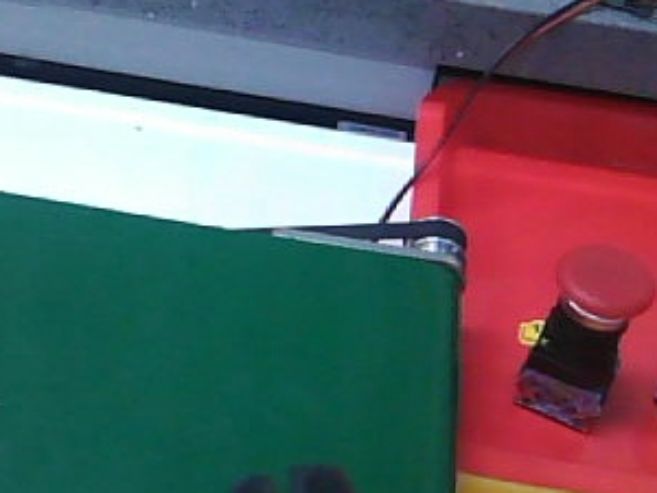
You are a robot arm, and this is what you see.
<question>Let me know whether the red button at 603,279 exceeds 3 inches in width. Reply YES or NO.</question>
<answer>NO.</answer>
